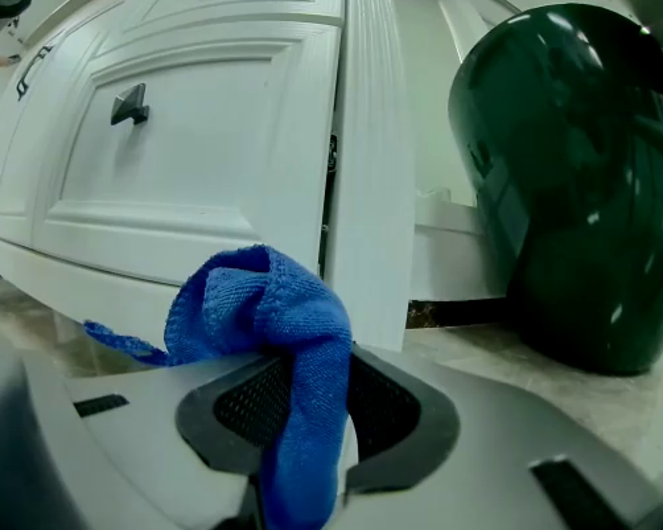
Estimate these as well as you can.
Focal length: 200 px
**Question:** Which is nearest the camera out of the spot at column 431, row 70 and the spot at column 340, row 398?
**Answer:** The spot at column 340, row 398

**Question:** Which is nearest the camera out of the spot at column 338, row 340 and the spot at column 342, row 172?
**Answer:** The spot at column 338, row 340

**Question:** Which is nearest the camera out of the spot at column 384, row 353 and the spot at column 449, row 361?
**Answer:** The spot at column 384, row 353

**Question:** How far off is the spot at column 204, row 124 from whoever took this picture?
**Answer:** 4.0 inches

